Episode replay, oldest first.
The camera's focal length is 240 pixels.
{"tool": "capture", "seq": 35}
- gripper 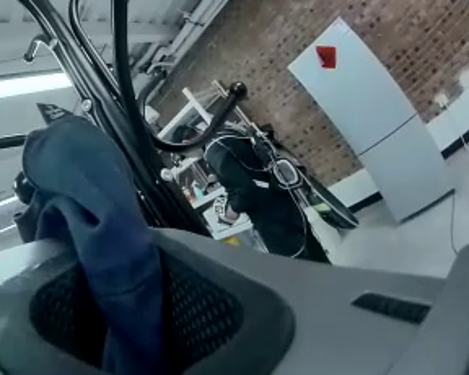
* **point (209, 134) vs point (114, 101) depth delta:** 0.04m.
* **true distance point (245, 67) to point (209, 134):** 2.64m.
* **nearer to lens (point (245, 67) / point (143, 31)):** Point (143, 31).
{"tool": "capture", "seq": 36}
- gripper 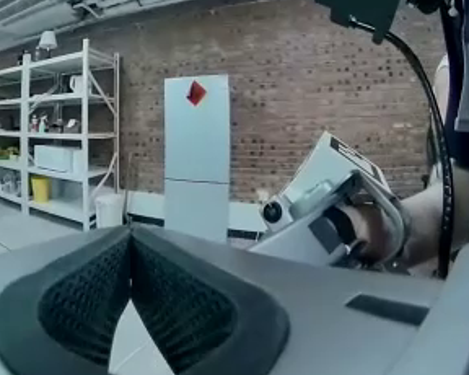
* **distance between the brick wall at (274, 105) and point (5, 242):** 2.95m.
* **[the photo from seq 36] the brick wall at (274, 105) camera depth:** 2.47m.
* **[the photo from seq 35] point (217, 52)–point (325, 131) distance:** 1.43m.
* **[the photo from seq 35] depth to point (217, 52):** 2.60m.
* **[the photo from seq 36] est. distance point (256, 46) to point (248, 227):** 1.84m.
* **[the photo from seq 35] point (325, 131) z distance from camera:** 2.62m.
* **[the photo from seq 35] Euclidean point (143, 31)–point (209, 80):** 1.00m.
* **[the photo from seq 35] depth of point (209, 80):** 2.80m.
